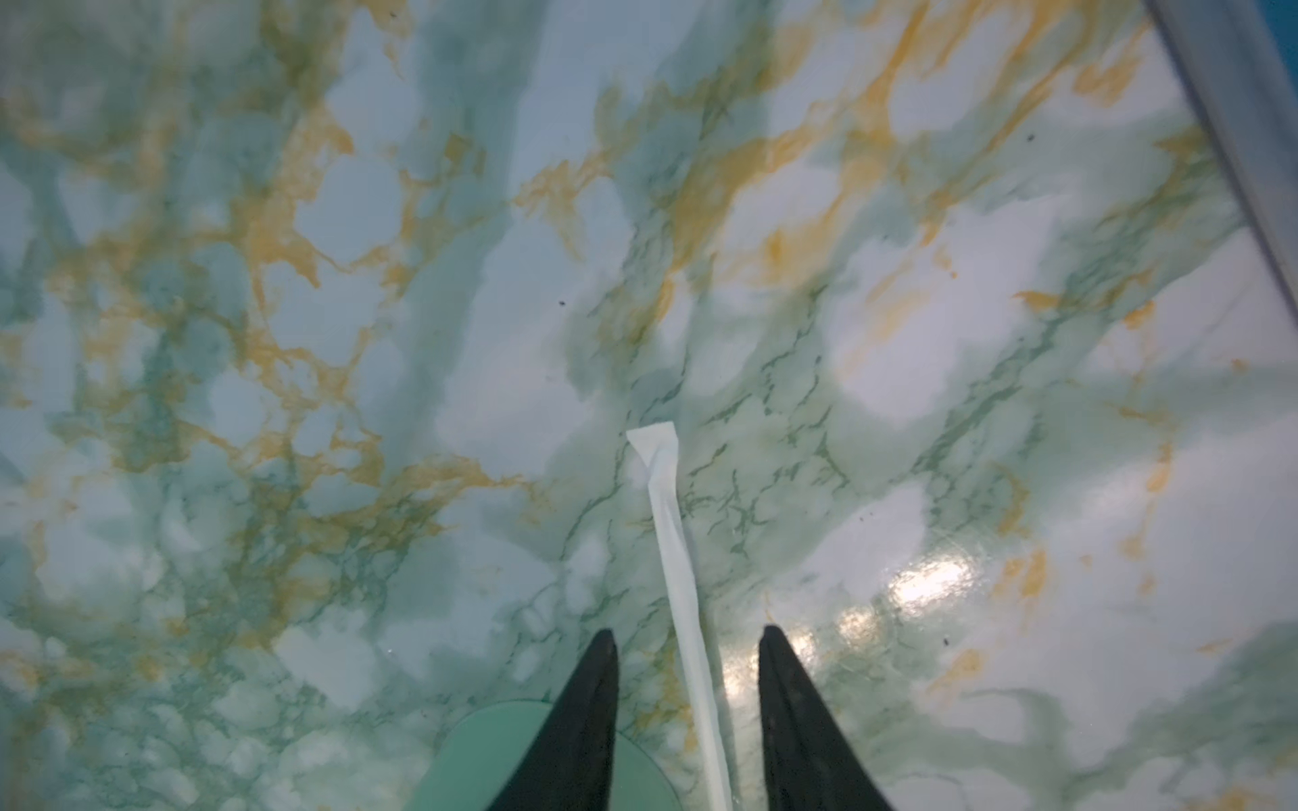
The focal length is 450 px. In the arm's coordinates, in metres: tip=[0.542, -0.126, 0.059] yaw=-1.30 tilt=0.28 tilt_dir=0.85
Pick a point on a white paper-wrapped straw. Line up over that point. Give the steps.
White paper-wrapped straw: pixel (677, 547)
Where the gripper would land: (698, 545)
Offset right in the picture ~ -0.006 m
Offset up in the picture ~ 0.000 m
Picture right, in the arm's axes = (cos(yaw), sin(yaw)) = (cos(-1.30), sin(-1.30)) = (0.267, -0.964)
Picture up, in the arm's axes = (-sin(yaw), cos(yaw)) = (0.964, 0.267)
Move = offset right * picture right + offset up * picture up = -0.006 * (0.267, -0.964) + 0.000 * (0.964, 0.267) = (-0.002, 0.006) m
New position = tip + move = (0.542, -0.126) + (-0.002, 0.006) = (0.540, -0.120) m
Length of the move = sqrt((-0.002)**2 + 0.006**2) = 0.006 m
Already lined up (within 0.02 m)? 0.006 < 0.02, so yes
